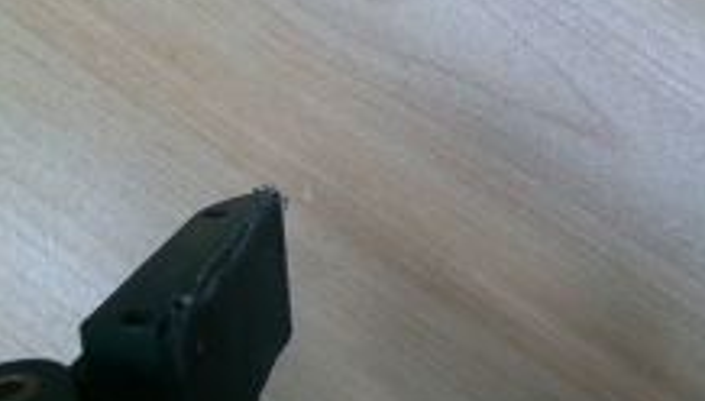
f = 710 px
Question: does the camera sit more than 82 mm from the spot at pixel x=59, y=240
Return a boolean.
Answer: true

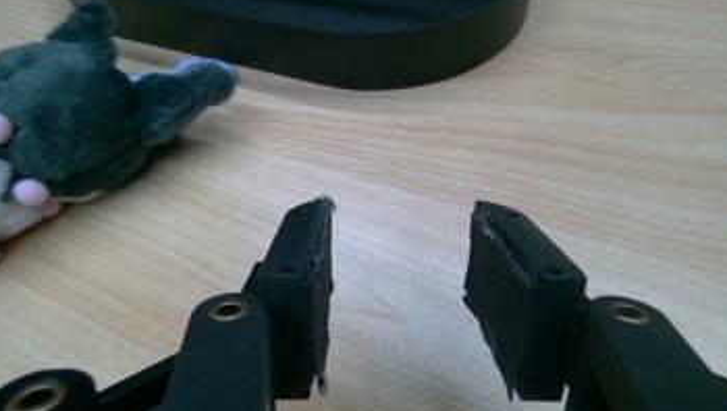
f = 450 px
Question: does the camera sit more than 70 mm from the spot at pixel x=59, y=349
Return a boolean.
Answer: true

